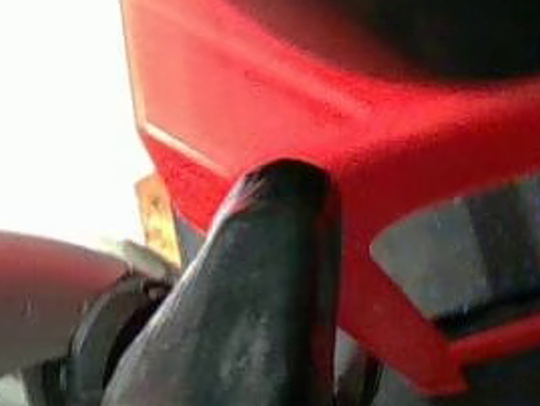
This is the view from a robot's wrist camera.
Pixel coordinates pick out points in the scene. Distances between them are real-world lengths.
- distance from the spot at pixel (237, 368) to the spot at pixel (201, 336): 5 millimetres
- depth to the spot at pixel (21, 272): 336 millimetres
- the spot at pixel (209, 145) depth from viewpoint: 287 millimetres
